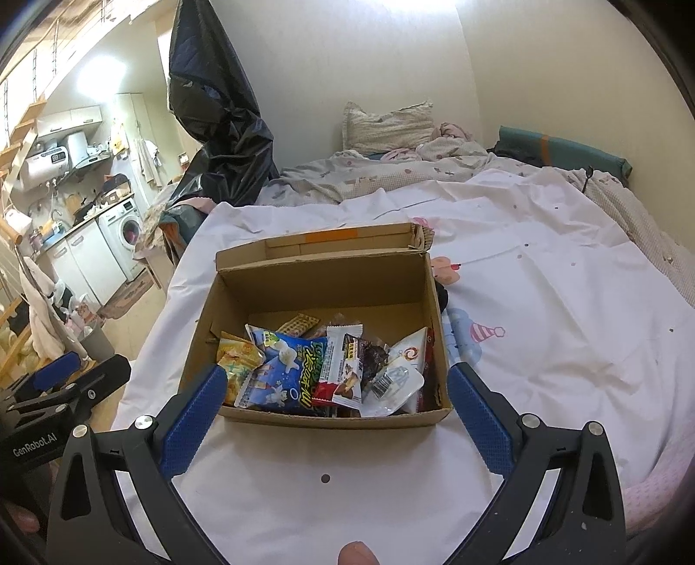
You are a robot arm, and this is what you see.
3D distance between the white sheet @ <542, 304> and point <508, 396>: 16 centimetres
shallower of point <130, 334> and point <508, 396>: Point <508, 396>
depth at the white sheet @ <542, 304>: 31 centimetres
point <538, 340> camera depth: 28 centimetres
